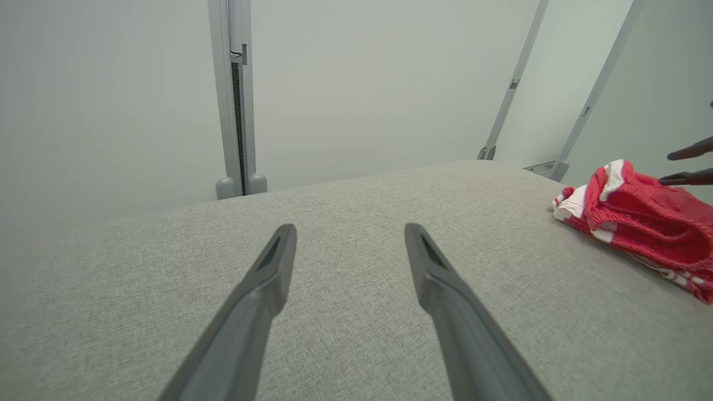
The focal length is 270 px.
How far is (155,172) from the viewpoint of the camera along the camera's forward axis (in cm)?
51.3

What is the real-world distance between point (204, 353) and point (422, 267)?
0.199ft

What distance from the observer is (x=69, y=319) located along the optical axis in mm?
153

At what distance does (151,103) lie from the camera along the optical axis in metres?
0.459

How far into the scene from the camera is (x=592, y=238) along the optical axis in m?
0.329

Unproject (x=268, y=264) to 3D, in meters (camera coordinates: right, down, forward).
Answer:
(-0.028, 0.016, 0.085)

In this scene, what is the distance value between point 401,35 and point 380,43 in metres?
0.068

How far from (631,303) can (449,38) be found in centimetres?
76.3

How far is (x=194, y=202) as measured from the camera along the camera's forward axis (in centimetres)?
58.0

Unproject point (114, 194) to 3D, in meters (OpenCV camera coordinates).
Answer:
(-0.455, -0.031, 0.490)

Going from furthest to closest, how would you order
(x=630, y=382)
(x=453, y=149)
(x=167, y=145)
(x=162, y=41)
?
(x=453, y=149)
(x=167, y=145)
(x=162, y=41)
(x=630, y=382)

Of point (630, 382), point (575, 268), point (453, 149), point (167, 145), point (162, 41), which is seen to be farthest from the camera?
point (453, 149)

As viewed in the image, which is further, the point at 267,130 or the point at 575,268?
the point at 267,130

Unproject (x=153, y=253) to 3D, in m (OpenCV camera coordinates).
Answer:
(-0.161, 0.033, 0.208)

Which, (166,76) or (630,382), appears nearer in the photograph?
(630,382)

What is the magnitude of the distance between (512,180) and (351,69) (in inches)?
16.92

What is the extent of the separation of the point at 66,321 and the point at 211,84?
47.1 centimetres

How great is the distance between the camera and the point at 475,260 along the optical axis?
25.3cm

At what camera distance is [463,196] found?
1.254 feet

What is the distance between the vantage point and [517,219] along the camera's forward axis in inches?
13.60

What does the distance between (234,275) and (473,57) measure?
938 millimetres

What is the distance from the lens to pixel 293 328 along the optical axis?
0.542 feet

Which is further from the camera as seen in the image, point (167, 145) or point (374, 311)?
point (167, 145)
